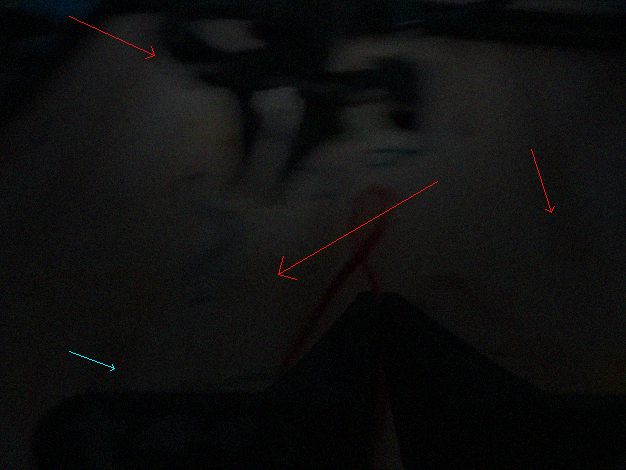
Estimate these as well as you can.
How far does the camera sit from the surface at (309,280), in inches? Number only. 13.1
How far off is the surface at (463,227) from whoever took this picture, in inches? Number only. 14.3
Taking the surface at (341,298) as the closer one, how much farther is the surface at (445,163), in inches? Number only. 3.6
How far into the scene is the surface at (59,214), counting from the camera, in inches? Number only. 14.9
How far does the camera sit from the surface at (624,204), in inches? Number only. 14.8
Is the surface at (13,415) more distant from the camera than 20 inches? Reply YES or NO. NO
